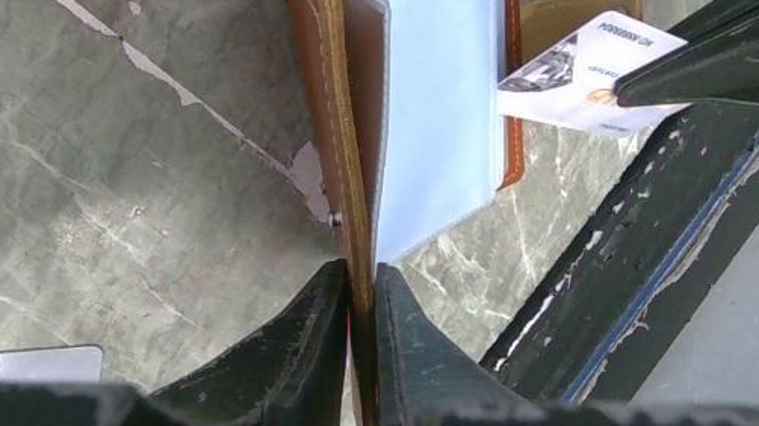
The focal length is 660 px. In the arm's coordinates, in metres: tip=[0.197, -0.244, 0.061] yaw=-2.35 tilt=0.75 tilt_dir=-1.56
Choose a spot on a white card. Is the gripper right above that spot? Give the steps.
White card: at (557, 91)
Where the gripper would land: (267, 201)
Offset right in the image: about 0.088 m
Offset up in the image: about 0.028 m
Image right, in the arm's axes = (cos(yaw), sin(yaw)) = (cos(-2.35), sin(-2.35)) = (-0.703, -0.711)
Image up, in the arm's axes = (-sin(yaw), cos(yaw)) = (0.711, -0.703)
Move = offset right * image right + offset up * image up = 0.088 * (-0.703, -0.711) + 0.028 * (0.711, -0.703) = (-0.042, -0.082) m
New position = tip + move = (0.197, -0.244) + (-0.042, -0.082) = (0.155, -0.326) m
Distance to move = sqrt((-0.042)^2 + (-0.082)^2) = 0.092 m
Lined up (within 0.02 m)? 0.092 >= 0.02, so no
